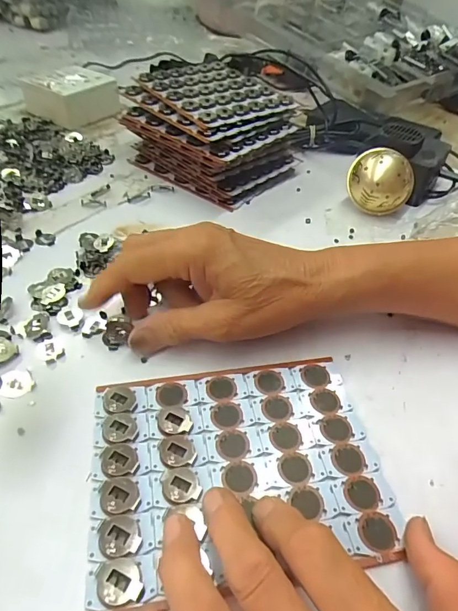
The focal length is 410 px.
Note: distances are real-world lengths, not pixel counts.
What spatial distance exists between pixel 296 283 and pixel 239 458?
0.339ft

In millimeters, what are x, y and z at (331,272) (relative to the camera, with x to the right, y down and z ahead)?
(62, -20, 250)

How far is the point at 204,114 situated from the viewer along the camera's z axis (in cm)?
37.0

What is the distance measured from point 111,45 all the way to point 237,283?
0.72m

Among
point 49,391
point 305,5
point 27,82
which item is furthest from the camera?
point 305,5

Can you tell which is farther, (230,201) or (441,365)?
(230,201)

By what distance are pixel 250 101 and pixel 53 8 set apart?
2.106ft

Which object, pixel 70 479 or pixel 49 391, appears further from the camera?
pixel 49 391

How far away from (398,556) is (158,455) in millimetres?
125

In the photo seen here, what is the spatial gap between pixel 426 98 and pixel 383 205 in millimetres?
291

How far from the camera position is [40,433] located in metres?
0.23

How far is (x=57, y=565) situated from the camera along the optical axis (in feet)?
0.60

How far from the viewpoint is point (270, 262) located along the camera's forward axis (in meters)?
0.25

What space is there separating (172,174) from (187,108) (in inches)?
2.77

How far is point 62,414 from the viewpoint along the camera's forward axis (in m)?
0.24

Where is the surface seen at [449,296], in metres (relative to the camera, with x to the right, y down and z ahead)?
(0.143, -0.006, 0.266)

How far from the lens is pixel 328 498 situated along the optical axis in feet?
0.69

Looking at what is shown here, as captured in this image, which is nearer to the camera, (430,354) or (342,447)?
(342,447)

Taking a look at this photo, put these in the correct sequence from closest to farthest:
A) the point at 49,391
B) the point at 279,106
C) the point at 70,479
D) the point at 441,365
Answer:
the point at 70,479 < the point at 49,391 < the point at 441,365 < the point at 279,106

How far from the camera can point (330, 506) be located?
0.21 metres

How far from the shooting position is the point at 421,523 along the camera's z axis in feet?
0.63

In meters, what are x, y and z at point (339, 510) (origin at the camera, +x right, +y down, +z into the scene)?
(0.055, 0.102, 0.205)

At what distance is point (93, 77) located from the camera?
518 mm
